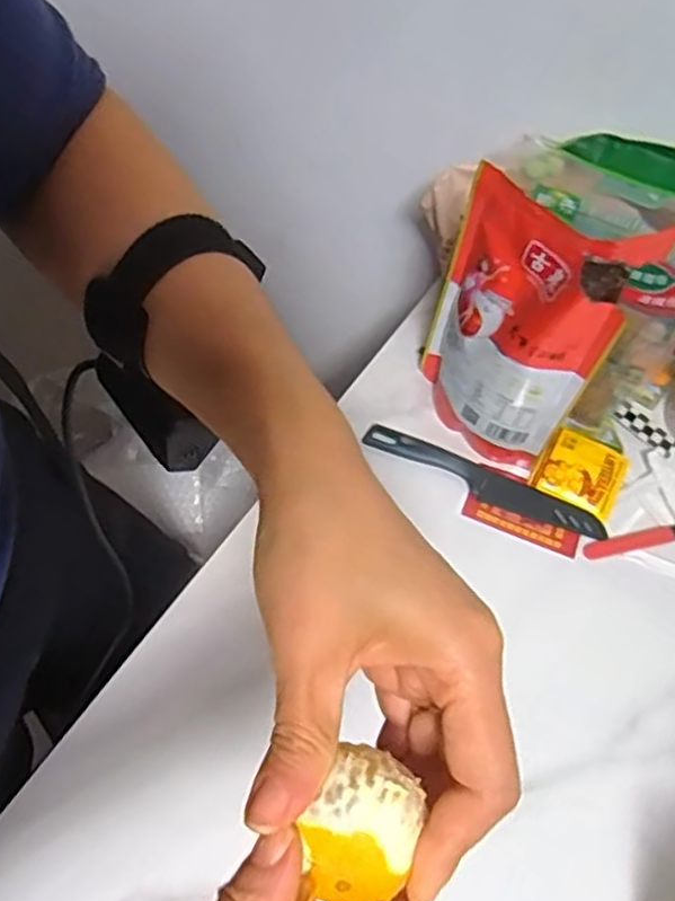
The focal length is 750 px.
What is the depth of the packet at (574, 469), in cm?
60.2
